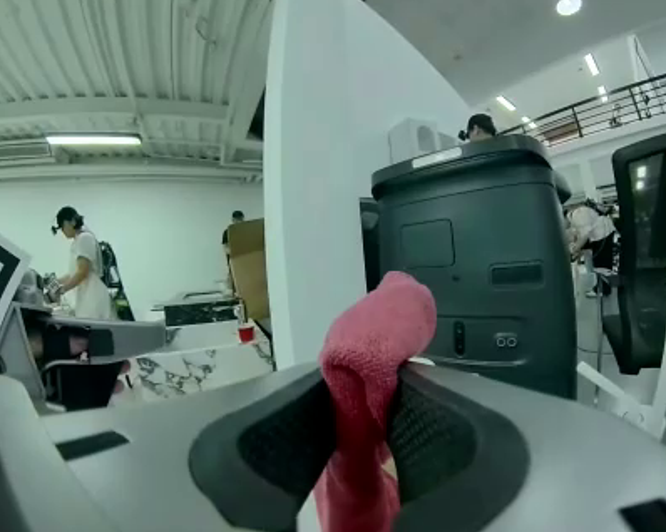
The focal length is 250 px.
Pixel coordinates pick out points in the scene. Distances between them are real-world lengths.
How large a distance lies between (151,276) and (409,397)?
453.7 cm

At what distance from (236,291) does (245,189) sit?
9.444 ft

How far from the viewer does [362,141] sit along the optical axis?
1.98 meters

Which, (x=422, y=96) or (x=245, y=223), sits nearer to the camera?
(x=245, y=223)

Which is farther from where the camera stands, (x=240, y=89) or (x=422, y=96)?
(x=422, y=96)

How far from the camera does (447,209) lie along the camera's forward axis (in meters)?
0.61

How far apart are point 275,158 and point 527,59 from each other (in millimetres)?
5880

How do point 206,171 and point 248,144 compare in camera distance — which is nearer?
point 248,144

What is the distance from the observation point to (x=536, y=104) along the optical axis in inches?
150.96

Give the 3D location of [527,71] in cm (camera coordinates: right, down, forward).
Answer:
(389.3, -389.7, 334.5)

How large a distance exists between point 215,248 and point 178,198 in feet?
3.35

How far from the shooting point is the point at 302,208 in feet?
2.21

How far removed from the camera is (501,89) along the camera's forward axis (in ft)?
12.92

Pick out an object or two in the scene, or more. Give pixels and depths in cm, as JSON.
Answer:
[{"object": "cloth", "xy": [365, 447], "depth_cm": 10.0}]

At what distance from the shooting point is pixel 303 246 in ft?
2.22

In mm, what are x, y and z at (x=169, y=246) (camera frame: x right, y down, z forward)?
(-2583, -254, 3711)

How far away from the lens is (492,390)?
7.0 cm

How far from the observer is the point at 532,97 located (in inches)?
147.29
